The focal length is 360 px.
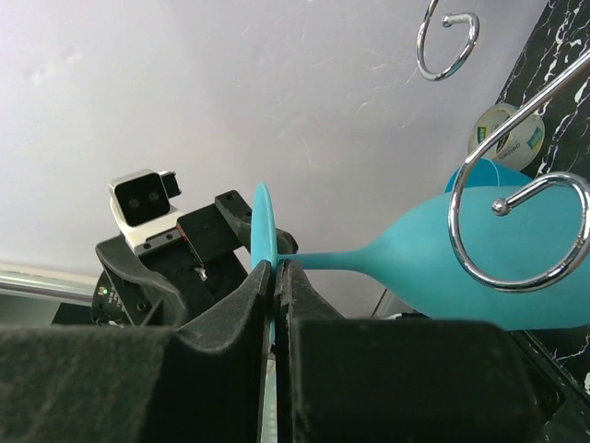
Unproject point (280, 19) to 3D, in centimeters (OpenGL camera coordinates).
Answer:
(-2.3, 30.9, -54.2)

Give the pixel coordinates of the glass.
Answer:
(416, 268)

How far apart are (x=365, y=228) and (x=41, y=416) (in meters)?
0.725

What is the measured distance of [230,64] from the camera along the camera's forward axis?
1.853 ft

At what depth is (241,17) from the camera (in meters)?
0.536

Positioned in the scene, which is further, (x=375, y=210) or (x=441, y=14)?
(x=375, y=210)

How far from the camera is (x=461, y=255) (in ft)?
0.423

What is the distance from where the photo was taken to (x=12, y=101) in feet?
1.831

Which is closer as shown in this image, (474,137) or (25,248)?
(474,137)

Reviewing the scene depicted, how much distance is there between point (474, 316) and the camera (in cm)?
16.9

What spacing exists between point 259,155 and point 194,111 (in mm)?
130

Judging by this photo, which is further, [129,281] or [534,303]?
[129,281]

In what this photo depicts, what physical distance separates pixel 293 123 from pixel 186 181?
216mm

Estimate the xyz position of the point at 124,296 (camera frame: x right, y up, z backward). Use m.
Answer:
(-0.124, -0.052, -0.261)

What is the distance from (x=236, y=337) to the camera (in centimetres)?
6.8

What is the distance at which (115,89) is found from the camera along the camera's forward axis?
1.853 feet

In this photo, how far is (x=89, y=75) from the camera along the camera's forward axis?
552 millimetres

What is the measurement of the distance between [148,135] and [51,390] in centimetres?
63.8
